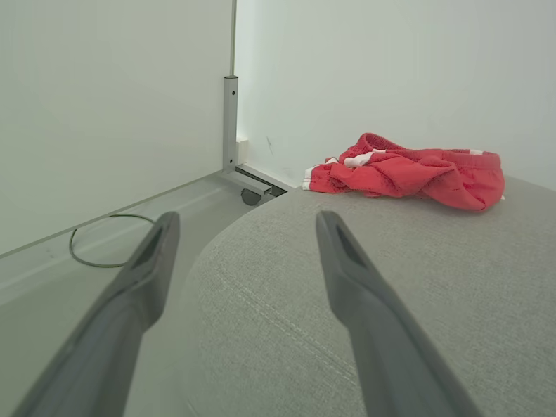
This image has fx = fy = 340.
Measured from the camera, the floor at (3, 311) is 614 mm away.
Measured from the camera, the point at (337, 61) is 852 mm away.
Measured from the camera, the point at (517, 361) is 247 mm away.
Measured from the camera, the point at (101, 39) is 658 mm away.
Measured from the camera, the point at (344, 368) is 252 mm away.
Measured from the camera, the point at (292, 209) is 404 mm away.
From where the picture was taken, the point at (298, 150) is about 1017 mm away.
